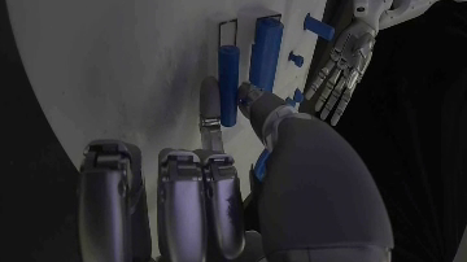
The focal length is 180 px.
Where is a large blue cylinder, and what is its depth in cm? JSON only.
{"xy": [269, 31], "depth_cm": 13.5}
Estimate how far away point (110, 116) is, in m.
0.09
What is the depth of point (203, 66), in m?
0.13
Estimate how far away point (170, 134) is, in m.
0.14
